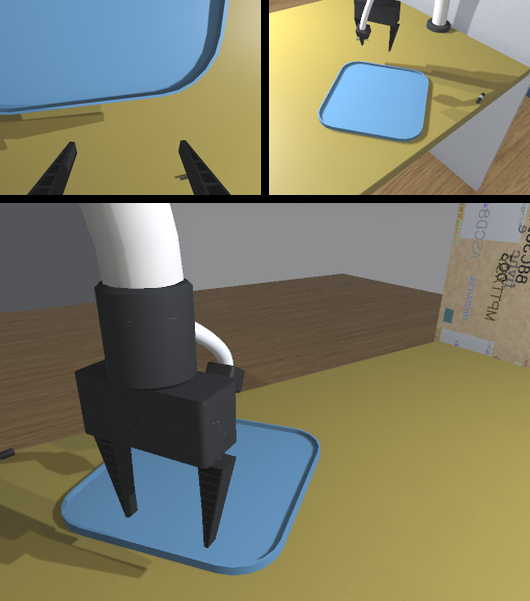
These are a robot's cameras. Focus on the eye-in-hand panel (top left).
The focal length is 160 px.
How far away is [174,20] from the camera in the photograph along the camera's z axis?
13.1 centimetres

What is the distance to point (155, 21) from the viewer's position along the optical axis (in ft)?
0.431

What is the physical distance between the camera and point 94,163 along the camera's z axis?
8.55 inches

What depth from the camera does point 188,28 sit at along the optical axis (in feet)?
0.441

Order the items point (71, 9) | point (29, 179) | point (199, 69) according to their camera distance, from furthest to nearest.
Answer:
point (29, 179) → point (199, 69) → point (71, 9)

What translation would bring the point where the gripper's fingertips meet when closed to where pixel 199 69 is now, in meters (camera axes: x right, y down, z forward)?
(0.066, -0.064, 0.026)

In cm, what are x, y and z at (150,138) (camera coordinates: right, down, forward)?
(2.4, 5.0, 19.8)

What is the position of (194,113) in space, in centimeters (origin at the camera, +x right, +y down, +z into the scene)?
(7.0, 1.7, 18.0)

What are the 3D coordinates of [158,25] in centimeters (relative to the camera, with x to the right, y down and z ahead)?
(2.3, -5.9, 13.3)

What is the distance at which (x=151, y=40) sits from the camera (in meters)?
0.138

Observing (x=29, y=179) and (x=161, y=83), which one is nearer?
(x=161, y=83)

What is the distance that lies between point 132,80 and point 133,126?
59mm

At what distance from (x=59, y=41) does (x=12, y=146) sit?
0.488 ft

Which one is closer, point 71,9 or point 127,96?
point 71,9

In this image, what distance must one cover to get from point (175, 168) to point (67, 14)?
0.726ft

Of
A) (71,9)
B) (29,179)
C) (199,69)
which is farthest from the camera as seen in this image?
(29,179)

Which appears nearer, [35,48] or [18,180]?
[35,48]

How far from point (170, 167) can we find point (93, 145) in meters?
0.109

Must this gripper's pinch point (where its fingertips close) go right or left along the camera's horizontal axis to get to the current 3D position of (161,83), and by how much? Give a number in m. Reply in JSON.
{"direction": "right", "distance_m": 0.031}

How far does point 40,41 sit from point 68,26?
0.028m

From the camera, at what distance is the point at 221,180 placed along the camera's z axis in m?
0.242

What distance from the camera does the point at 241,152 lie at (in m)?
0.213

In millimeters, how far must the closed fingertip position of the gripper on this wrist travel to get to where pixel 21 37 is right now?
125

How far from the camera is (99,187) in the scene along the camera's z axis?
243 mm

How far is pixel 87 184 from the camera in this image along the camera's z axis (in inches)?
9.42

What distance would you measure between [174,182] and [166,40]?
20.5 centimetres

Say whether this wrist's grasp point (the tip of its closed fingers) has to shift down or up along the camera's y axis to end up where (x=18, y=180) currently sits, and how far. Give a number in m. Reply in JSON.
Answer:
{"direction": "down", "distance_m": 0.081}
